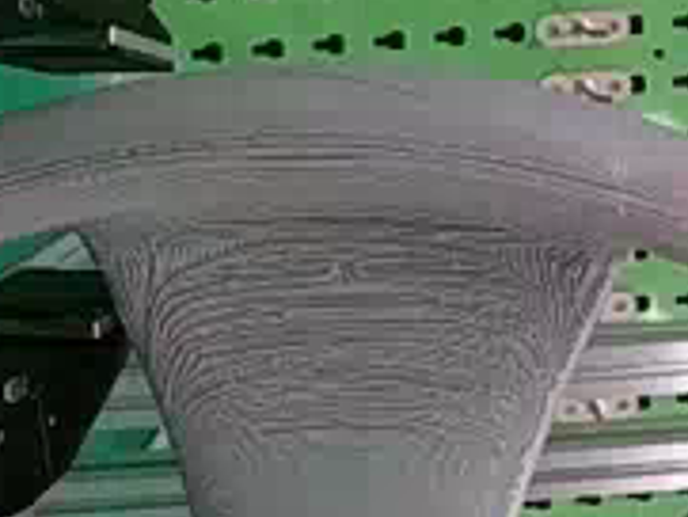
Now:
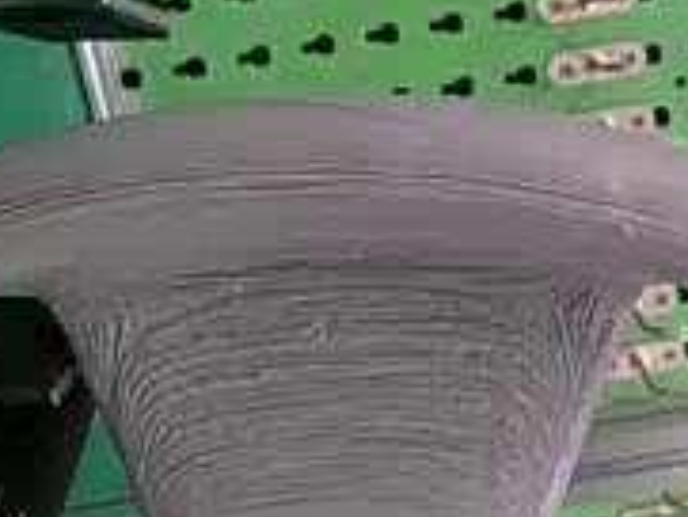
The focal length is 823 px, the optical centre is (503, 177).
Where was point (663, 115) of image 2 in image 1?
[639, 83]
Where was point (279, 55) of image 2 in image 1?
out of view
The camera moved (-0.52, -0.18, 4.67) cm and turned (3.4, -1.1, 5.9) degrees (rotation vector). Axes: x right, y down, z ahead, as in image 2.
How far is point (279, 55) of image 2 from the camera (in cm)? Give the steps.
In image 1: out of view, so can't triangulate
Estimated depth ≈ 62.9 cm
